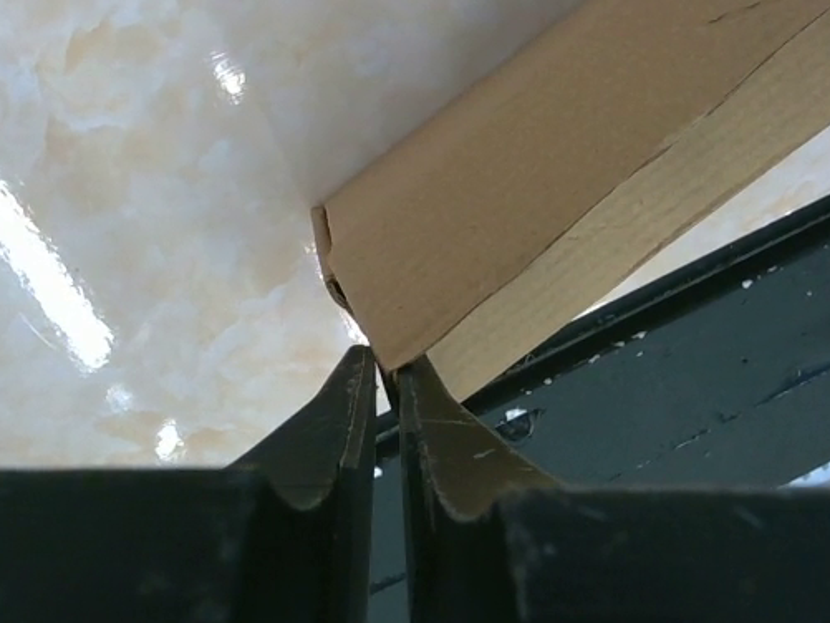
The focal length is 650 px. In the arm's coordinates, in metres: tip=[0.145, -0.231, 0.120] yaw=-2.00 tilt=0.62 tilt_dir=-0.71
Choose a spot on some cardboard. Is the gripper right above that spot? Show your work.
Cardboard: at (744, 35)
Where the gripper would land: (336, 248)
Offset right in the picture ≈ 0.092 m
Offset up in the picture ≈ 0.072 m
Picture right, in the arm's axes = (cos(yaw), sin(yaw)) = (cos(-2.00), sin(-2.00)) = (-0.416, -0.909)
Picture up, in the arm's axes = (-sin(yaw), cos(yaw)) = (0.909, -0.416)
Move = offset right × picture right + offset up × picture up = 0.092 × (-0.416, -0.909) + 0.072 × (0.909, -0.416) = (0.027, -0.114) m
Goal = tip + move = (0.145, -0.231) + (0.027, -0.114) = (0.172, -0.345) m
Distance to move = √(0.027² + (-0.114)²) = 0.117 m
Lined up (within 0.02 m)? 0.117 ≥ 0.02, so no
